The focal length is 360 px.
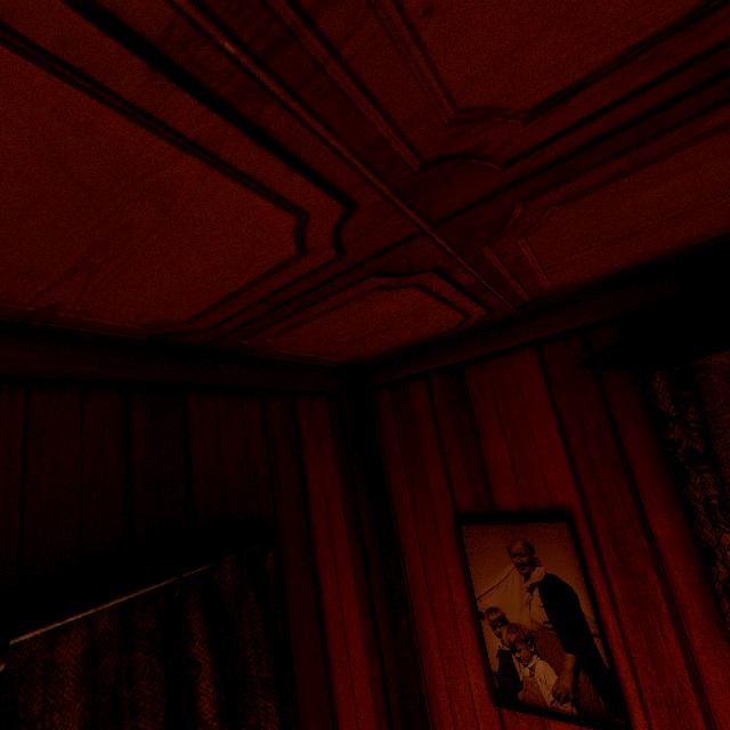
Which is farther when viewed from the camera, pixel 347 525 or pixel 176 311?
pixel 347 525

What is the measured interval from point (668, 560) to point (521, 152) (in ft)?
4.11

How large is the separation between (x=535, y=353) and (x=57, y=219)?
137 centimetres

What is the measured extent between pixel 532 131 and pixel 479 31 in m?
0.19

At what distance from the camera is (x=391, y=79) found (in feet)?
1.35

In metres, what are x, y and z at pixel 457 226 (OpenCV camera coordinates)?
(0.18, -0.27, 0.72)

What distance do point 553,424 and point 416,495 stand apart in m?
0.63

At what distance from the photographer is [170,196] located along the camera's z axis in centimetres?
52

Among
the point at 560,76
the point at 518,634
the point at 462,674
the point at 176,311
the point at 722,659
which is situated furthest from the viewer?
the point at 462,674

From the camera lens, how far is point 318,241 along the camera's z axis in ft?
2.27

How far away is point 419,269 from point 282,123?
1.63 ft

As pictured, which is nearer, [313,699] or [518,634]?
[313,699]

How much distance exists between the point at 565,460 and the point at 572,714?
2.66ft

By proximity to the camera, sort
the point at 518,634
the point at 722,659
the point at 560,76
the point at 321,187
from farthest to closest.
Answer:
the point at 518,634 > the point at 722,659 > the point at 321,187 > the point at 560,76

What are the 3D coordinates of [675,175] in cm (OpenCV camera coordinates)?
(58, -36, 68)

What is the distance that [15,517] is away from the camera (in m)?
0.75

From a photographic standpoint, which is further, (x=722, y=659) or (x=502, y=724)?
(x=502, y=724)

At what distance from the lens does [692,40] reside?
0.43 metres

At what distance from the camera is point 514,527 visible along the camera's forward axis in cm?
133

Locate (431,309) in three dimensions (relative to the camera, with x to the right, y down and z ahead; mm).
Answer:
(212, -176, 1160)

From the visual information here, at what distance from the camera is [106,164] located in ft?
1.49

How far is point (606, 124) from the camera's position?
533 mm

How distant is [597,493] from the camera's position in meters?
1.21
